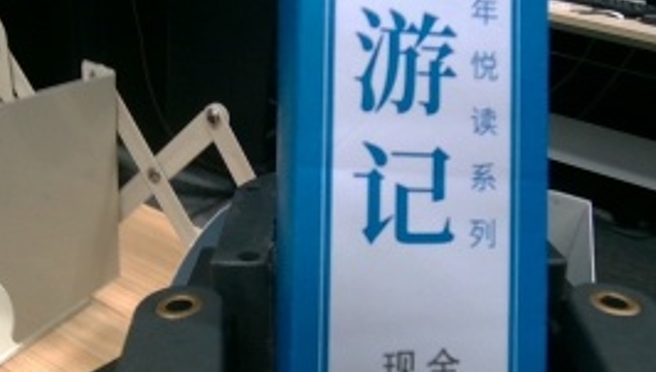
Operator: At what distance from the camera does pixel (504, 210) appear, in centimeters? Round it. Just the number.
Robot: 7
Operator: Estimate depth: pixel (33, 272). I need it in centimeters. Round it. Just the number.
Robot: 28
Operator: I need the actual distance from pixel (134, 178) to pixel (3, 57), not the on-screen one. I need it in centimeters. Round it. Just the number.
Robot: 10
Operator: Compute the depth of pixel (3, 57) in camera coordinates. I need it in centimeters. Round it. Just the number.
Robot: 31
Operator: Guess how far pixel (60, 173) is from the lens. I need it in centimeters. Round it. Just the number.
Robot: 27
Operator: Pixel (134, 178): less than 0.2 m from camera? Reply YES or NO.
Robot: NO
